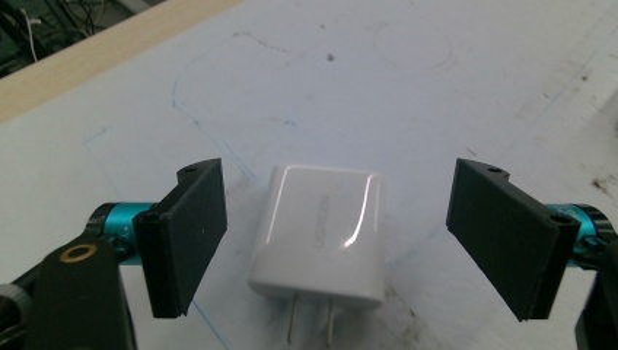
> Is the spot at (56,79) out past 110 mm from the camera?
Yes
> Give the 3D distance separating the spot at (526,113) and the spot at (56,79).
Around 289 mm, point to point.
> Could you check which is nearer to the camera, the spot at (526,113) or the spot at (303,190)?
The spot at (303,190) is the nearer one.
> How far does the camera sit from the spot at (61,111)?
Maybe 185 mm.
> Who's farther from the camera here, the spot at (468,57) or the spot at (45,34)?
The spot at (45,34), it's more distant.
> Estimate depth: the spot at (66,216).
Estimated at 147 mm.
